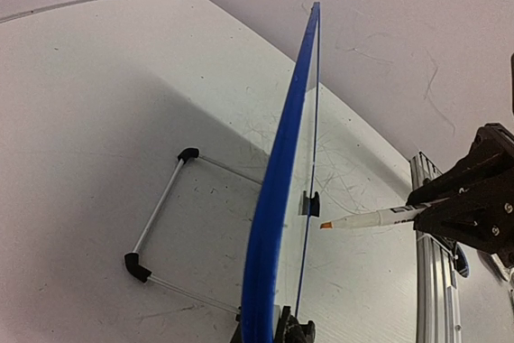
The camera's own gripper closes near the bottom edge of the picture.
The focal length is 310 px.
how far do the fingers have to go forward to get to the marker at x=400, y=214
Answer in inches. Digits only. 3.1
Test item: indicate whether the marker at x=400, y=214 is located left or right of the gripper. right
